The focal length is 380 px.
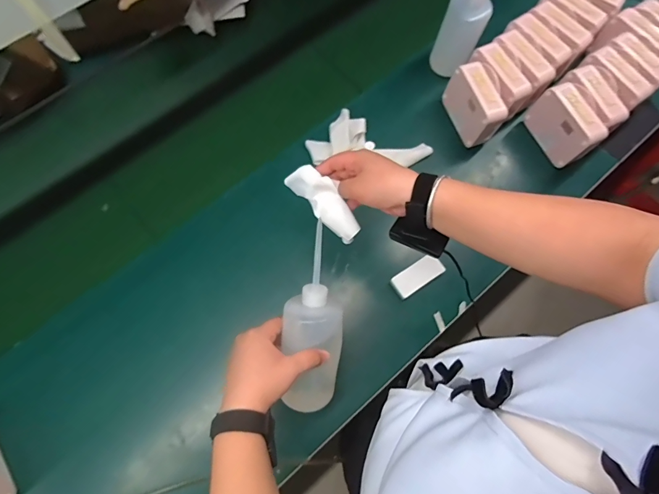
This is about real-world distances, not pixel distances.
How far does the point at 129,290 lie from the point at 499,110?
713 mm

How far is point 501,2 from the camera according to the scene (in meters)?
0.946

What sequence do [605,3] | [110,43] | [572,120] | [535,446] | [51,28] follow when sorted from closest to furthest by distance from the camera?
1. [535,446]
2. [51,28]
3. [572,120]
4. [605,3]
5. [110,43]

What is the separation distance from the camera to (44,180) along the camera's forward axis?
0.883 meters

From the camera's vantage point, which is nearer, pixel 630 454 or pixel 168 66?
pixel 630 454

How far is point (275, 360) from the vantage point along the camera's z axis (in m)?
0.436

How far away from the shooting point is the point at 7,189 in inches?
33.33

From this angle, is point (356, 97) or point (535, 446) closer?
point (535, 446)

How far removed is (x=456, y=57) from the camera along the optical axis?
72.5 centimetres

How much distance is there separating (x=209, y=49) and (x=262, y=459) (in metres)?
0.817

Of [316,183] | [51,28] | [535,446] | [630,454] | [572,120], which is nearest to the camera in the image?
[630,454]

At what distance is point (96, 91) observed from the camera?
84.1 cm

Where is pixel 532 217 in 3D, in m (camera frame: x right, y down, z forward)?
(0.201, -0.029, 0.374)

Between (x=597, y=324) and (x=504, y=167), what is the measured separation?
505 mm

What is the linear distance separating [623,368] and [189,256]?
648 millimetres

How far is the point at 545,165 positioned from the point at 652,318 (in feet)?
1.794

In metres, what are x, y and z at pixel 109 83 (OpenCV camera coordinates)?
(-0.487, -0.363, 0.839)

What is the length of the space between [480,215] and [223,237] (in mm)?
486

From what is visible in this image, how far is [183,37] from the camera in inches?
32.20

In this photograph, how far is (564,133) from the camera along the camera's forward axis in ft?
2.176

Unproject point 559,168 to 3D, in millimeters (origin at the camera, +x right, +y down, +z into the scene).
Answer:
(437, -150, 720)

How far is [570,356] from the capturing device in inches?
10.35
